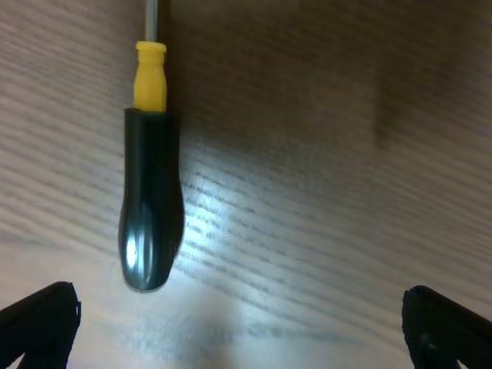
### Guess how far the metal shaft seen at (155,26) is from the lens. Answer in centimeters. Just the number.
12.3

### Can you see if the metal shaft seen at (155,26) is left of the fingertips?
yes

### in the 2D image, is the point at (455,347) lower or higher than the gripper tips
lower

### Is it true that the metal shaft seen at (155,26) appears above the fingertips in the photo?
yes

